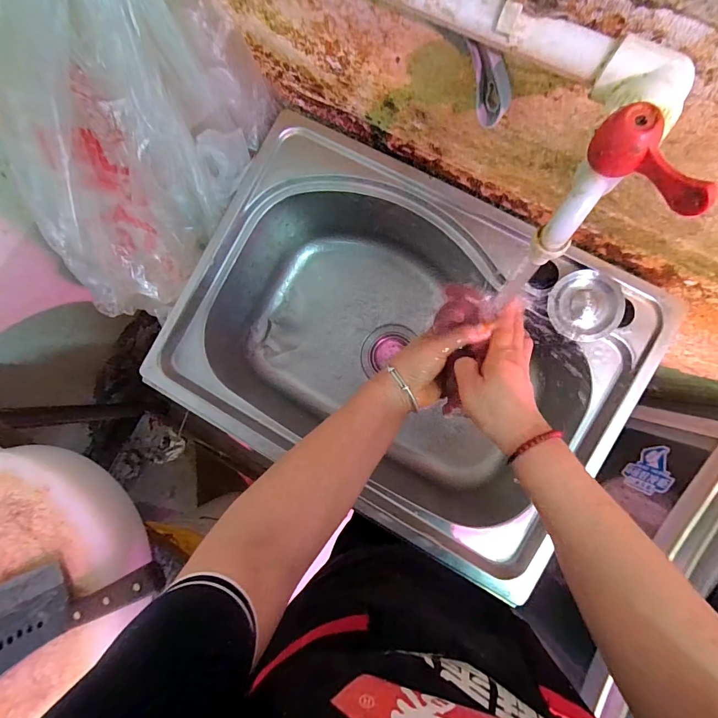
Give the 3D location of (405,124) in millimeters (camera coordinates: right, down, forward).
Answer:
(58, -292, 464)

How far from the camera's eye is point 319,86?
1.590ft

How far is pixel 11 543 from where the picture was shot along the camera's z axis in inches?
20.77

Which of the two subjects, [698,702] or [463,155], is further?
[463,155]

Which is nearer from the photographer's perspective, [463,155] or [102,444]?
[463,155]

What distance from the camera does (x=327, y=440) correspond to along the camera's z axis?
0.363 metres

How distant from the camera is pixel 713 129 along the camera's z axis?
0.915 ft

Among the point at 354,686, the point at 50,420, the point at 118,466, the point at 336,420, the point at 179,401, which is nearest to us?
the point at 354,686

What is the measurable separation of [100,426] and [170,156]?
106.8cm

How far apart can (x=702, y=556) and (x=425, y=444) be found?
449 mm

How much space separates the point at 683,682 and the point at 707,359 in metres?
0.547

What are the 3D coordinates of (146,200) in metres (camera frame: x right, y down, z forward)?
(-0.274, -0.205, 0.481)

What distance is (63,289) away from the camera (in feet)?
2.827

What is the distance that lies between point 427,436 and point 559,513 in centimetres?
32.2

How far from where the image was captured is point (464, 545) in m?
0.463

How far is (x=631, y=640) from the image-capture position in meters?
0.263

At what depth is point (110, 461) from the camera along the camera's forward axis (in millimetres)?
1263

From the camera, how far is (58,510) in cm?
50.4

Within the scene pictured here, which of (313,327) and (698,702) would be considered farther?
(313,327)

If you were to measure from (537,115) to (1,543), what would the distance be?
84.6cm

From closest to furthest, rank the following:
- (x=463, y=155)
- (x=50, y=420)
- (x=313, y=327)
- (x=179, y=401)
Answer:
(x=463, y=155), (x=179, y=401), (x=313, y=327), (x=50, y=420)

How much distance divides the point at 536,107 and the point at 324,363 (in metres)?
0.462

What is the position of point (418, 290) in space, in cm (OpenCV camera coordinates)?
(10.3, -11.9, 64.5)
